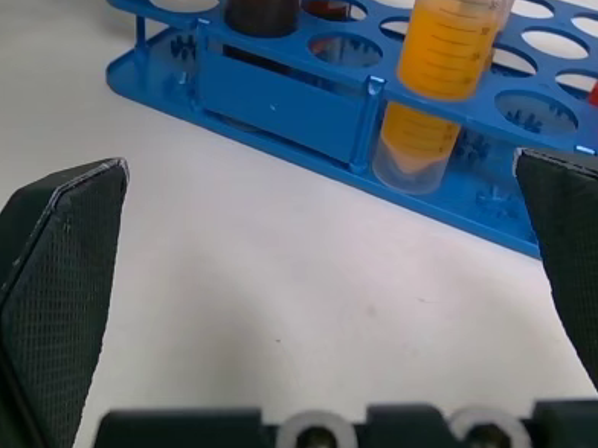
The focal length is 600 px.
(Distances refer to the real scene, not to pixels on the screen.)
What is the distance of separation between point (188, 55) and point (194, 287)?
0.13m

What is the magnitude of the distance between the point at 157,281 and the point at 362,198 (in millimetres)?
88

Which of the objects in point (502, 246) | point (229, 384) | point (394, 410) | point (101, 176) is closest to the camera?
point (394, 410)

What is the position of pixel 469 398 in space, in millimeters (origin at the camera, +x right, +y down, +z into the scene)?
(48, 49, 177)

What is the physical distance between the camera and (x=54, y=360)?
0.07 meters

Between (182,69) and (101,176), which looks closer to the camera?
(101,176)

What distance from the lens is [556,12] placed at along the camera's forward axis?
0.28 m

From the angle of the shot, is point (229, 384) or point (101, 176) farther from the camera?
point (229, 384)

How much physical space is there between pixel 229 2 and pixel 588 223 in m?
0.18

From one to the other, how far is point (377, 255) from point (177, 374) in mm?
82

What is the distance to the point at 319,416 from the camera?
0.05 metres

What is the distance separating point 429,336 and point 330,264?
1.56 inches

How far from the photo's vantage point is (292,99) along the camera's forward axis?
0.23 meters

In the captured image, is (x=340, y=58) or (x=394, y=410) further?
(x=340, y=58)

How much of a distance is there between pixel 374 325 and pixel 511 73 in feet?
0.38

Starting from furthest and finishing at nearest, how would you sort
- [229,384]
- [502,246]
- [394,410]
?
1. [502,246]
2. [229,384]
3. [394,410]

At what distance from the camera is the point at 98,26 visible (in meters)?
0.30

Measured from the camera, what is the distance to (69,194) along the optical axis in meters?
0.08

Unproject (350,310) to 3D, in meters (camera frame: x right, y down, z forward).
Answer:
(0.016, 0.027, 0.194)

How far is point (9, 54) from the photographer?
0.884 ft

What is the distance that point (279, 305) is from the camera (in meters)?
0.19

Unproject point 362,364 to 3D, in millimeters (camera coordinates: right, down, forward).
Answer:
(18, 40, 180)

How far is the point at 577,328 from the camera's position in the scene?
8.8 cm
